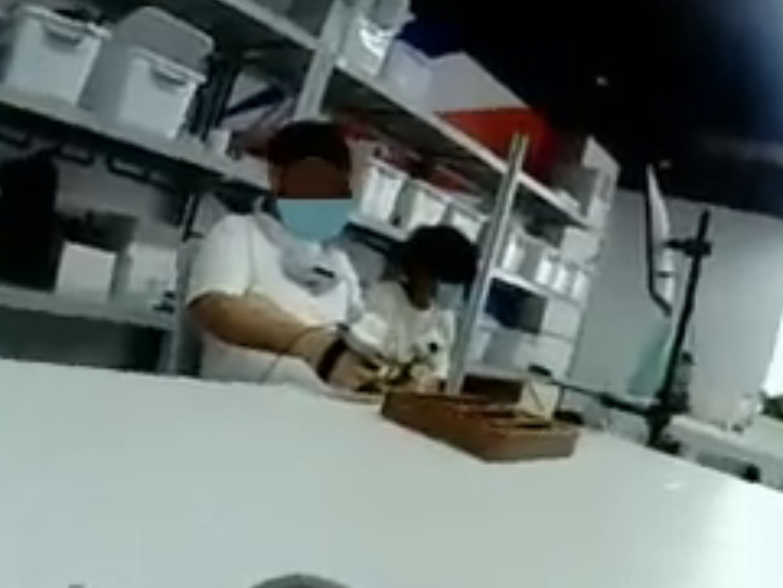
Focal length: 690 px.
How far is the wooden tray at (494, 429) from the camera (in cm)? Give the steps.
Physical size ~ 36.8 cm
Edges: (386, 395), (569, 456)
Apparent size = sqrt((569 - 386)**2 + (456 - 395)**2) = 193 px
Depth = focal length * physical size / apparent size = 690 * 36.8 / 193 = 131.6 cm
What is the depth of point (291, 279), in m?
1.617
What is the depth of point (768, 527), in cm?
110.3
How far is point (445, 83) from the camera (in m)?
4.093
